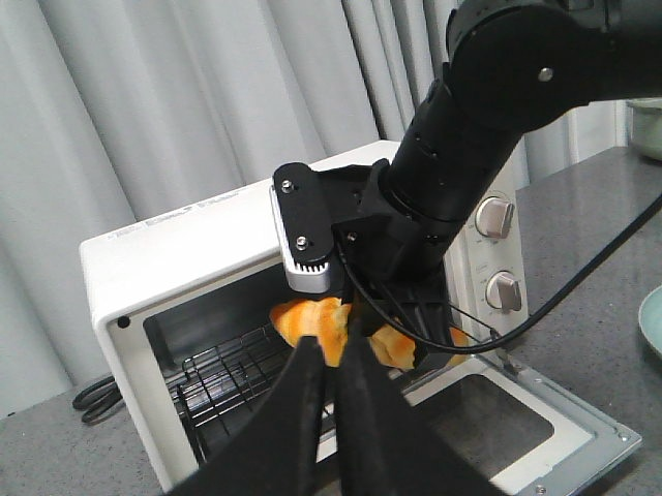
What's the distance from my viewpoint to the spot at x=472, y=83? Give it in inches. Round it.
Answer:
~9 in
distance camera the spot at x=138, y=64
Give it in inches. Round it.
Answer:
~24 in
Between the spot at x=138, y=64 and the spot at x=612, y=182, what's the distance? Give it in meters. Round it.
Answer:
~0.74 m
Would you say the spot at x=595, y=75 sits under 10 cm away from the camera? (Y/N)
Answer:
N
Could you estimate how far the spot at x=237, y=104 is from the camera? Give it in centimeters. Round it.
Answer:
~69 cm
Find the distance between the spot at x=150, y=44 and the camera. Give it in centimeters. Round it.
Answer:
~61 cm
